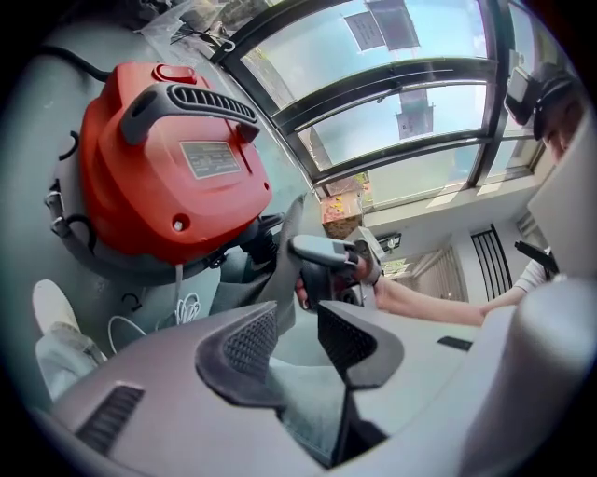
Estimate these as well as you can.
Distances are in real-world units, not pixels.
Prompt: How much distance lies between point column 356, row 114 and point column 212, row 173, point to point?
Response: 156.9 cm

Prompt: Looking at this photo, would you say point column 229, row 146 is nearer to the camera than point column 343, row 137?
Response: Yes

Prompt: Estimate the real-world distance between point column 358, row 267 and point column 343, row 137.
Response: 157.6 cm

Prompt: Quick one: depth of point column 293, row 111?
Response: 104.1 cm

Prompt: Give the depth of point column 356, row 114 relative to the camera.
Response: 101.6 cm

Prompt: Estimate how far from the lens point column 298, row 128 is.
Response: 118.9 cm

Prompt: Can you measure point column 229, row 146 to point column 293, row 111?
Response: 140.8 cm

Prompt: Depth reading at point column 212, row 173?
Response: 10.3 cm

